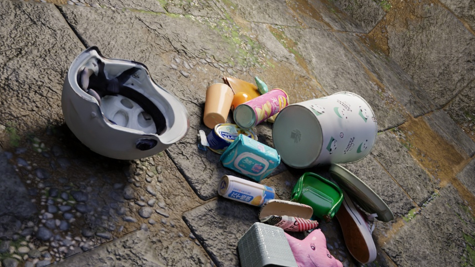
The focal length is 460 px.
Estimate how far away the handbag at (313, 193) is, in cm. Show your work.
Opposite edges: (296, 182), (338, 208)
Real size across the view ≈ 13.2 cm
Size in pixels = √((338 − 296)² + (208 − 182)²) = 49 px
Depth = focal length × real size / size in pixels = 460 × 13.2 / 49 = 123.9 cm
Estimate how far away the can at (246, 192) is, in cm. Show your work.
Opposite edges: (219, 182), (274, 199)
Real size across the view ≈ 13.6 cm
Size in pixels = √((274 − 219)² + (199 − 182)²) = 58 px
Depth = focal length × real size / size in pixels = 460 × 13.6 / 58 = 107.9 cm
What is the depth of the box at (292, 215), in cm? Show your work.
Opposite edges: (259, 212), (318, 222)
Real size across the view ≈ 14.5 cm
Size in pixels = √((318 − 259)² + (222 − 212)²) = 60 px
Depth = focal length × real size / size in pixels = 460 × 14.5 / 60 = 111.2 cm
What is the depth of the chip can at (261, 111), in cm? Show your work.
Opposite edges: (234, 121), (288, 96)
Real size across the view ≈ 16.6 cm
Size in pixels = √((288 − 234)² + (121 − 96)²) = 60 px
Depth = focal length × real size / size in pixels = 460 × 16.6 / 60 = 127.3 cm
